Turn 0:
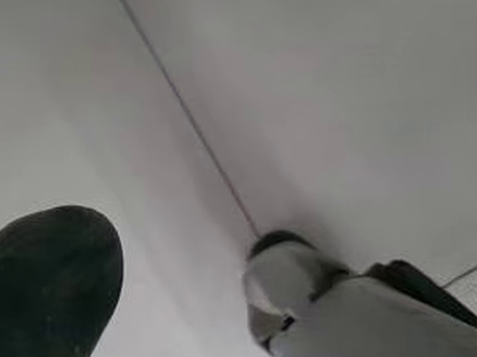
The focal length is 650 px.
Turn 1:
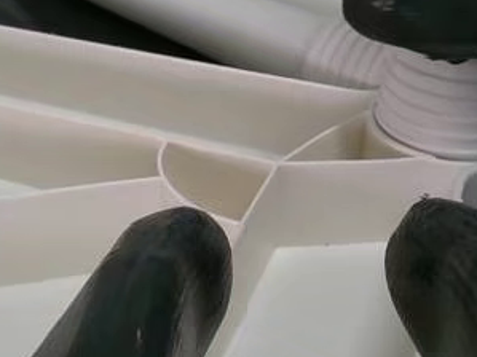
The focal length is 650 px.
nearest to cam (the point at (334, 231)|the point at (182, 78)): point at (334, 231)
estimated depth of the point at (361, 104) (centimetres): 21
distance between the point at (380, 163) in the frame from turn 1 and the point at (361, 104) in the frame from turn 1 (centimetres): 3
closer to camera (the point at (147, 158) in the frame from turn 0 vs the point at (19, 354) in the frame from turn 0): point at (19, 354) in the frame from turn 0
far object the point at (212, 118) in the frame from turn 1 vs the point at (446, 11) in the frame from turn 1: point at (212, 118) in the frame from turn 1
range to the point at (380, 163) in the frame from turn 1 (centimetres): 19
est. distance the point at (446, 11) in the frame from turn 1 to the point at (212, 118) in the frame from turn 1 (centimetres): 9
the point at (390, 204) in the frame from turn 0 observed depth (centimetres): 62
